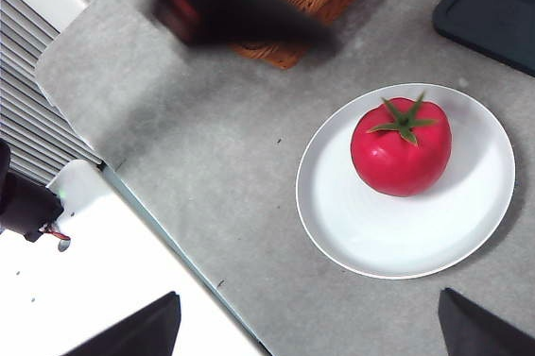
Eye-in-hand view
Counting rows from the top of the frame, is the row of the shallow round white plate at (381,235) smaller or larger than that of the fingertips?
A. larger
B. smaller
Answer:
B
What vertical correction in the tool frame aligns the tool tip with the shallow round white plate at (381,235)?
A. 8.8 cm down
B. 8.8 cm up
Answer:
A
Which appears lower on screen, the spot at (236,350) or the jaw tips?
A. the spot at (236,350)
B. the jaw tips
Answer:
A
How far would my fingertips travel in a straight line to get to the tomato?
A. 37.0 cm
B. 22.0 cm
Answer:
B
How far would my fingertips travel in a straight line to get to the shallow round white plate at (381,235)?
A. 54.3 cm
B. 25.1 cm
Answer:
B
